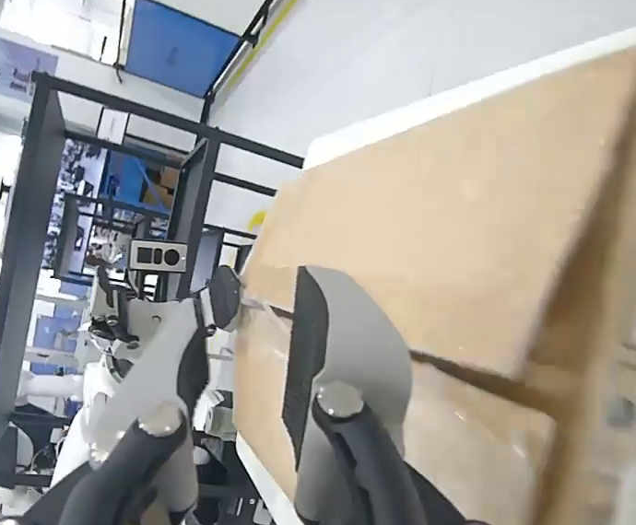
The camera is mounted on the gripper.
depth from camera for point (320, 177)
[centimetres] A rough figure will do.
Its depth is about 36 centimetres.
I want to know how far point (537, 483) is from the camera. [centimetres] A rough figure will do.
It's roughly 15 centimetres from the lens.
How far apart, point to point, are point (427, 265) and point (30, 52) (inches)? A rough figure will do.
approx 140 inches
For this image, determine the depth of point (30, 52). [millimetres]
Maybe 2793 millimetres.
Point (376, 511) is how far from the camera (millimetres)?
About 68 millimetres from the camera.
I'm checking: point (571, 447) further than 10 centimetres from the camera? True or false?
True.
